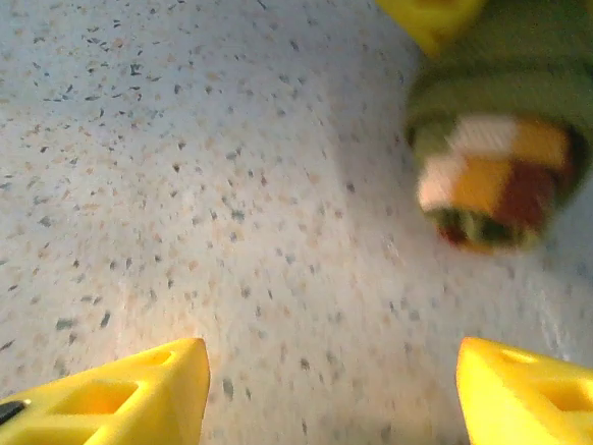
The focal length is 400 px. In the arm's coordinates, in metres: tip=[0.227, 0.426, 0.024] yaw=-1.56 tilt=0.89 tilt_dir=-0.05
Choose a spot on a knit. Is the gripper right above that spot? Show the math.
Knit: at (505, 123)
Going straight down, the gripper lands at: (330, 363)
Offset right in the image ≈ 0.037 m
Offset up in the image ≈ 0.047 m
Image right, in the arm's axes = (cos(yaw), sin(yaw)) = (cos(-1.56), sin(-1.56)) = (0.011, -1.000)
Image up, in the arm's axes = (-sin(yaw), cos(yaw)) = (1.000, 0.011)
Move = offset right × image right + offset up × image up = 0.037 × (0.011, -1.000) + 0.047 × (1.000, 0.011) = (0.047, -0.036) m
Target = tip + move = (0.227, 0.426) + (0.047, -0.036) = (0.274, 0.390) m
Length of the move = √(0.047² + (-0.036)²) = 0.059 m
Lined up (within 0.02 m)? 0.059 ≥ 0.02, so no
